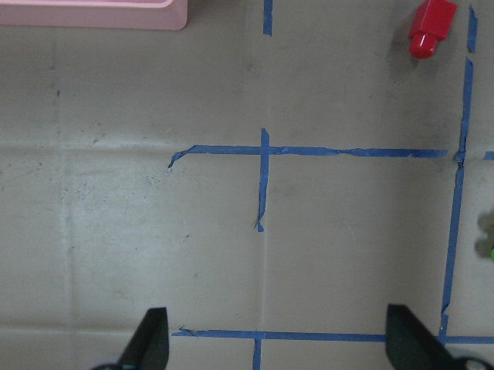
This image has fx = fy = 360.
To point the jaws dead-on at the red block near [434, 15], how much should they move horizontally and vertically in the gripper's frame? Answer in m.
The gripper should go 0.187 m right and 0.214 m up.

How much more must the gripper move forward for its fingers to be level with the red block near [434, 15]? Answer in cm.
24.9 cm ahead.

